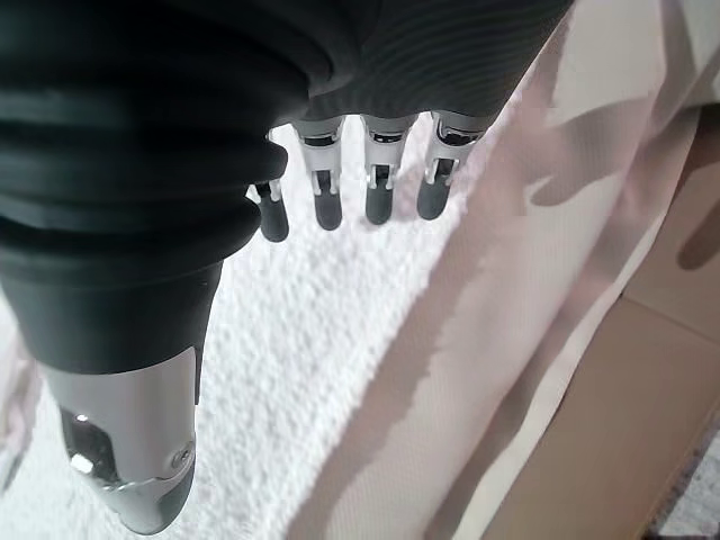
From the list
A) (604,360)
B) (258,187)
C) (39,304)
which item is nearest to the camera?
(39,304)

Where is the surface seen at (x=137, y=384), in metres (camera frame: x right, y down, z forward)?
(-0.038, 0.018, 0.066)

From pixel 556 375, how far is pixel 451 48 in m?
0.281

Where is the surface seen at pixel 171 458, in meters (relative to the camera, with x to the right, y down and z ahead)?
(-0.038, 0.037, 0.077)

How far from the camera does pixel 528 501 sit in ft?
0.903

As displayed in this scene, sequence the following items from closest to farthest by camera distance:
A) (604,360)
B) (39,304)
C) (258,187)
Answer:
(39,304)
(258,187)
(604,360)

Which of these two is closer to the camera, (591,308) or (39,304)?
(39,304)

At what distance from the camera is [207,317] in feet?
0.250

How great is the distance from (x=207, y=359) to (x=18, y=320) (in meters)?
0.177

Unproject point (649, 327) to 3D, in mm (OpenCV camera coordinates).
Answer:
(237, 31, 278)

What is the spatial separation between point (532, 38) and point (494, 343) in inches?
7.84

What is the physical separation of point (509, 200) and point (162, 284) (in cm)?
21.6

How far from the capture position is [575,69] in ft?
0.714

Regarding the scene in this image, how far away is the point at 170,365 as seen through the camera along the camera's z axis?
0.226 feet

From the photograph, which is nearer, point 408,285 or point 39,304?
point 39,304

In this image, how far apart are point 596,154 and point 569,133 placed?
0.025 metres

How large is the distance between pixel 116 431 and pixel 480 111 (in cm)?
11.3

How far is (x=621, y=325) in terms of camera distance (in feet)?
0.931

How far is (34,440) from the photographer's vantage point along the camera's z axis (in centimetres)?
26.6

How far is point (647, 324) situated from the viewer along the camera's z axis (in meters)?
0.279

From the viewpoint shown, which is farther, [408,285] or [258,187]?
[408,285]

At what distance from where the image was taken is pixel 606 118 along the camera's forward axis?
229mm

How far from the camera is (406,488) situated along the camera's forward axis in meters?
0.236
